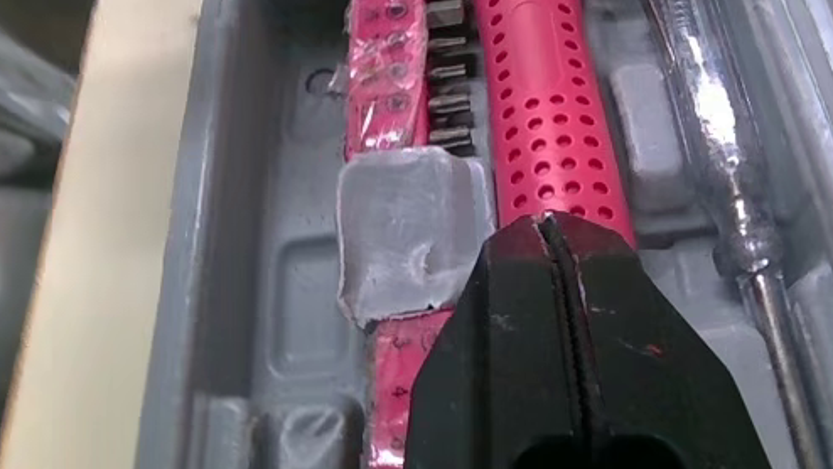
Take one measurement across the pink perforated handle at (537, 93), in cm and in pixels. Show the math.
Actual span ≈ 2.0 cm
Edges: (490, 103), (598, 82)
Span in the image = sqrt((598 - 490)^2 + (103 - 82)^2) = 110 px
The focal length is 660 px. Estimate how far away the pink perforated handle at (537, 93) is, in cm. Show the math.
Depth = focal length * actual span / span in the image = 660 * 2.0 / 110 = 12.0 cm
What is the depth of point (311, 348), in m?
0.12
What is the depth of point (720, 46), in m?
0.12
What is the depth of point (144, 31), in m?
0.16
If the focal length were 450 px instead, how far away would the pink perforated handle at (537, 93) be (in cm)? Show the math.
Depth = focal length * actual span / span in the image = 450 * 2.0 / 110 = 8.2 cm
